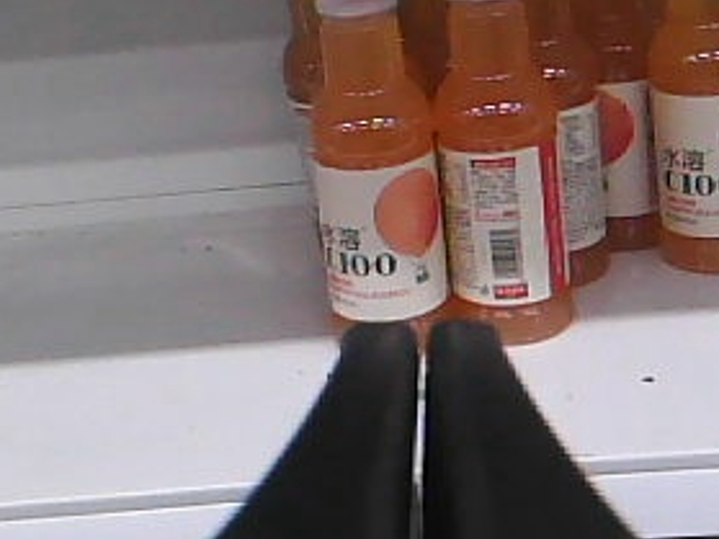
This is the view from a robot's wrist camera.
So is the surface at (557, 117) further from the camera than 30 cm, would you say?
Yes
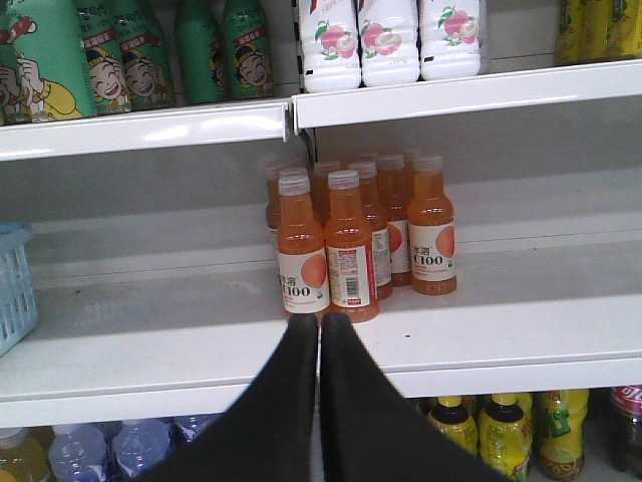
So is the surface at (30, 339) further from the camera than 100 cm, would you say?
No
